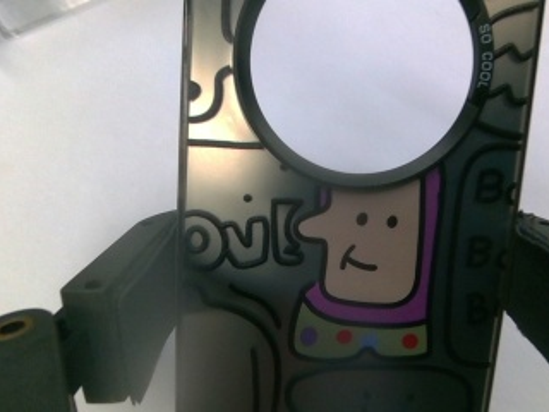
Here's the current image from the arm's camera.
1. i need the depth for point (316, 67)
24.9 centimeters
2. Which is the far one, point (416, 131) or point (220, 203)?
Point (416, 131)
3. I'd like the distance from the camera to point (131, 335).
6.9 centimeters
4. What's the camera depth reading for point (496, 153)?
6.9 centimeters
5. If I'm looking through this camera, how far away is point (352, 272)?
7.5 centimeters
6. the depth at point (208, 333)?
8.1 centimeters
